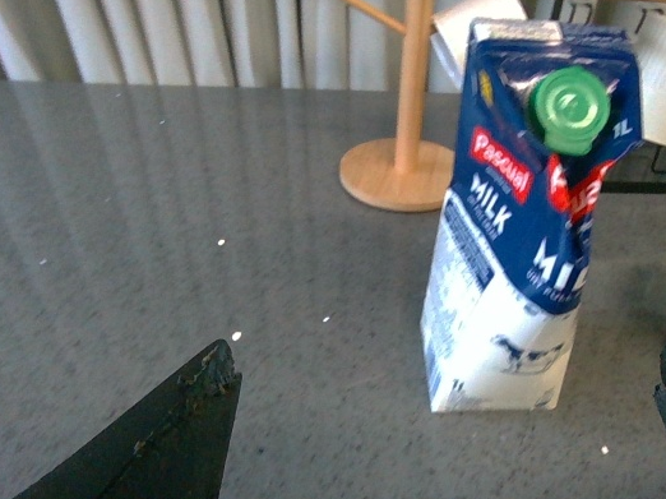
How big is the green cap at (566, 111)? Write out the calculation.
Physical size: about 3.5 cm
Opposite edges: (546, 146), (590, 71)
Apparent size = sqrt((590 - 546)^2 + (146 - 71)^2) = 87 px
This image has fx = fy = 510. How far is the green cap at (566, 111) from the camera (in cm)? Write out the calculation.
Distance = focal length * physical size / apparent size = 510 * 3.5 / 87 = 20.5 cm
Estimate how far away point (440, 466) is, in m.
0.268
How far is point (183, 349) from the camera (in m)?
0.319
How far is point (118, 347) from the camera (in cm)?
31.6
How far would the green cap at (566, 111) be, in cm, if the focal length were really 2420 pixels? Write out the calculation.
Distance = focal length * physical size / apparent size = 2420 * 3.5 / 87 = 97.4 cm
